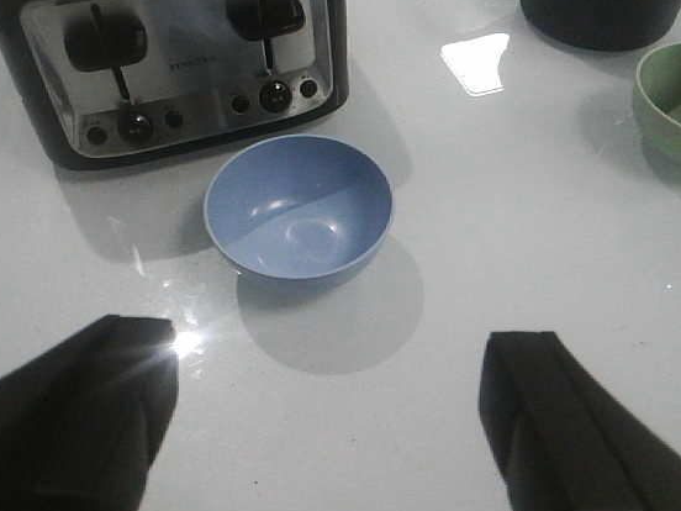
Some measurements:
**So how far away from us is the spot at 37,335 in this picture? Answer in centimetres. Tell me briefly.**
Estimated at 42.4 cm.

**From where this photo was taken, how far away is the spot at 279,27? Answer in centimetres. Tell me briefly.**
It's about 43.6 cm away.

**How much distance separates the camera from the spot at 529,502? Answer in centimetres. Tell me briefly.**
Roughly 8.6 cm.

**Let me know the depth of the spot at 658,430. Answer in centimetres. Tell me briefly.**
Close to 38.5 cm.

**i need the depth for the spot at 642,296
Answer in centimetres. Tell me briefly.**
I'd estimate 44.0 cm.

**How much distance lies between the spot at 529,502 and the spot at 642,296, point to point? Answer in centimetres. Tell me briefly.**
Estimated: 40.2 cm.

**Camera distance of the spot at 341,209? Answer in centimetres. Tell me briefly.**
Its depth is about 47.7 cm.

